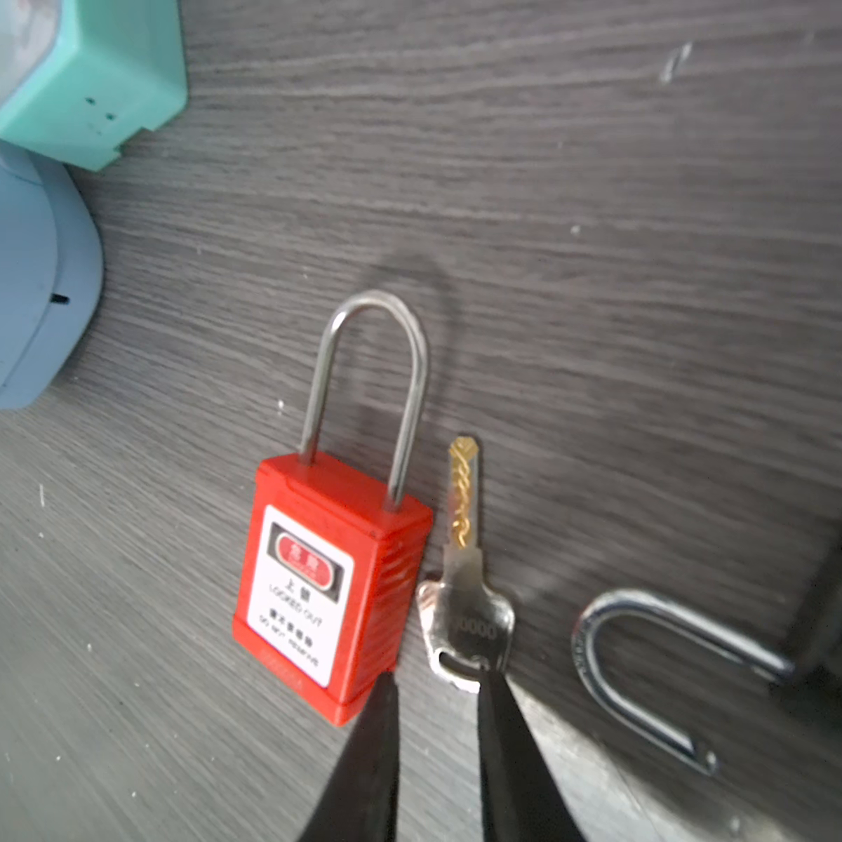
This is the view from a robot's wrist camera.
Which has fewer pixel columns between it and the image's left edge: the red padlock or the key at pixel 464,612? The red padlock
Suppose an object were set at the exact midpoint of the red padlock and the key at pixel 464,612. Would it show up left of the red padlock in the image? No
